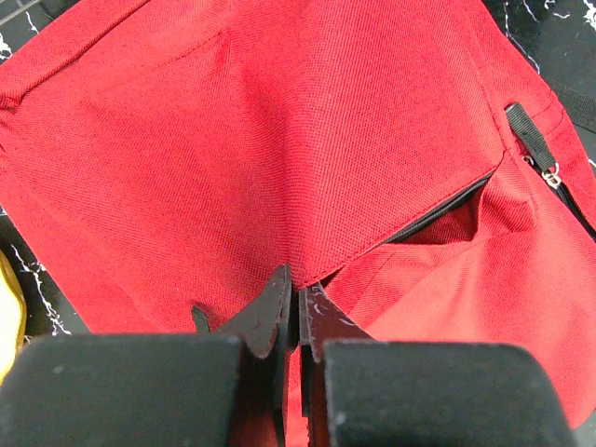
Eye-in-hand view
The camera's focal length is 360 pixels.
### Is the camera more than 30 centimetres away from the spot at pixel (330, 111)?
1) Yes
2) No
2) No

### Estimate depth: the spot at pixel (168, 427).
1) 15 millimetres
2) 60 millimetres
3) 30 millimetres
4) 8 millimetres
3) 30 millimetres

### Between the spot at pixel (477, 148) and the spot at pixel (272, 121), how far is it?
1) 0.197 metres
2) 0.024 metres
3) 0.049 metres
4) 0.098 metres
4) 0.098 metres

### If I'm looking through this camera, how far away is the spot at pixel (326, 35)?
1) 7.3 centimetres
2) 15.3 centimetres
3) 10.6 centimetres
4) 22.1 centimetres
2) 15.3 centimetres

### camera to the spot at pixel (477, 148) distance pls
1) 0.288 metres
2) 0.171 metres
2) 0.171 metres

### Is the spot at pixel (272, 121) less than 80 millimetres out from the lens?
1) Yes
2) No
2) No

